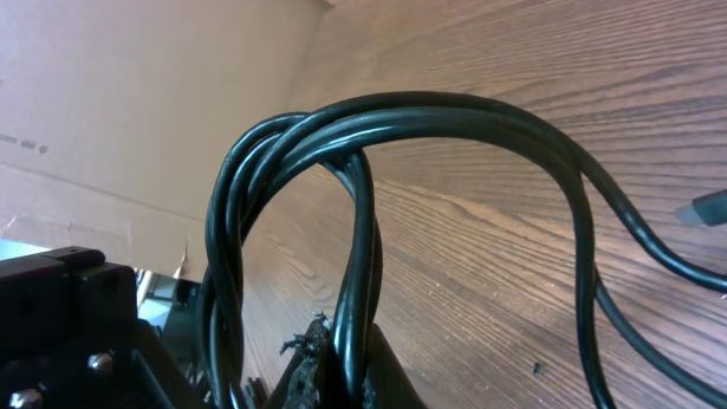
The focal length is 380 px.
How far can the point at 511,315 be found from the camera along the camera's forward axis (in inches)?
11.54

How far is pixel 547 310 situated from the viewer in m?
0.271

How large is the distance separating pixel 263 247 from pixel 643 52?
70.1 centimetres

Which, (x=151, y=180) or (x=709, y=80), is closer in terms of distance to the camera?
(x=709, y=80)

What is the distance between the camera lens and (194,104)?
34.11 inches

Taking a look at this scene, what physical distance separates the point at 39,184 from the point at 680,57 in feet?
3.302

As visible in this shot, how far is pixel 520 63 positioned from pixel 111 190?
33.24 inches

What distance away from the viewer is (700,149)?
0.226m

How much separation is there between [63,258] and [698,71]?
0.348 m

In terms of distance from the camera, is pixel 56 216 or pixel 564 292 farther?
pixel 56 216

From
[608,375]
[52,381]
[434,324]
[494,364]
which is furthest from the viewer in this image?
[434,324]

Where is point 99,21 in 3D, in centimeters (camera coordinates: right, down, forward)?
(-53.3, -37.0, 75.4)

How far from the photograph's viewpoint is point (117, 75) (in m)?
0.786

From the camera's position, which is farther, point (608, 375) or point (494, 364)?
point (494, 364)

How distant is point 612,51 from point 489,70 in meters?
0.122

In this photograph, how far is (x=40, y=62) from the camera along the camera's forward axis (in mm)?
724

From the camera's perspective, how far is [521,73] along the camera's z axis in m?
0.357

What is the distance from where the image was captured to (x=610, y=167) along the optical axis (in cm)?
26.6

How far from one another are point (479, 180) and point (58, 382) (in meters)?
0.328

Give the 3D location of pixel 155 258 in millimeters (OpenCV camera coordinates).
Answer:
(-491, 127, 892)

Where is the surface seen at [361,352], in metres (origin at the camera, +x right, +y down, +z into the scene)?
(0.000, 0.028, 0.074)

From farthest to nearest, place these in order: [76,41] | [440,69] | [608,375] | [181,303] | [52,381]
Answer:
[181,303] → [76,41] → [440,69] → [608,375] → [52,381]

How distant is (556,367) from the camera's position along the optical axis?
0.838 feet
